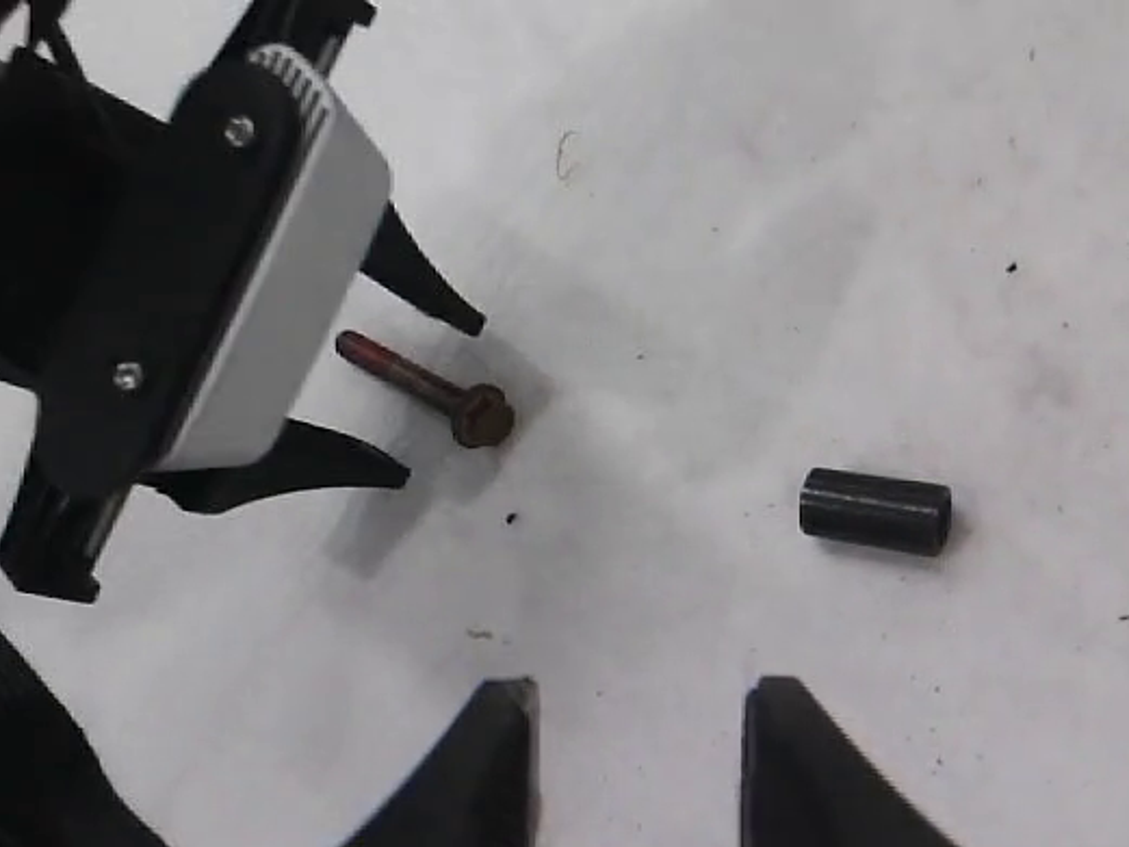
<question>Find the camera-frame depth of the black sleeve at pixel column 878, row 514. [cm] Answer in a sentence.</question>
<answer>From the viewpoint of this photo, the black sleeve at pixel column 878, row 514 is 25.6 cm away.</answer>
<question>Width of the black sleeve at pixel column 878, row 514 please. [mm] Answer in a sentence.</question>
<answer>The width across the black sleeve at pixel column 878, row 514 works out to 17 mm.</answer>
